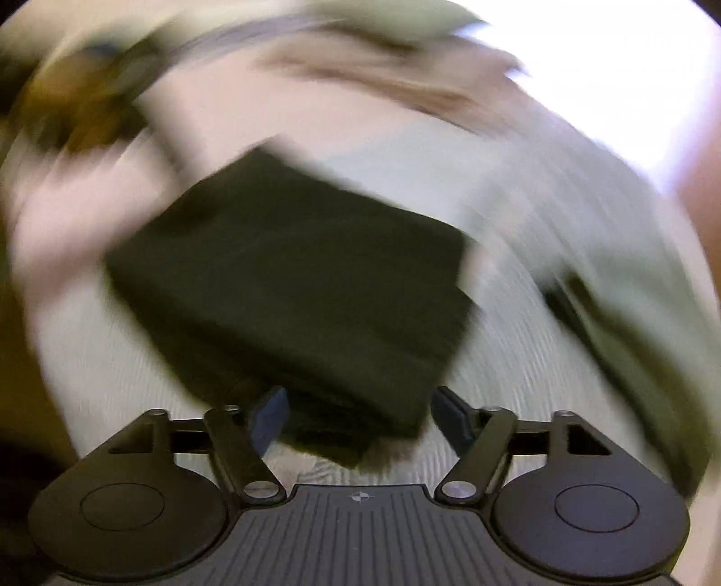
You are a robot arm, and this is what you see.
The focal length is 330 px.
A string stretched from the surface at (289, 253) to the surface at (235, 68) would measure 92.4 cm.
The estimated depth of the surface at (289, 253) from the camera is 28.1 cm.
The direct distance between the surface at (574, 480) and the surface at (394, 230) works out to 28.3 cm.
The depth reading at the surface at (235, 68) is 78.0 cm.
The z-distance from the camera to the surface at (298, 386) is 22.4 cm.
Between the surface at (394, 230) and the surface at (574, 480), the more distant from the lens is the surface at (394, 230).
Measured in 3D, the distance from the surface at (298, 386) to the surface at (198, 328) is 9.1 cm.
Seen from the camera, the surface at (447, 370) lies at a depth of 25.0 cm.
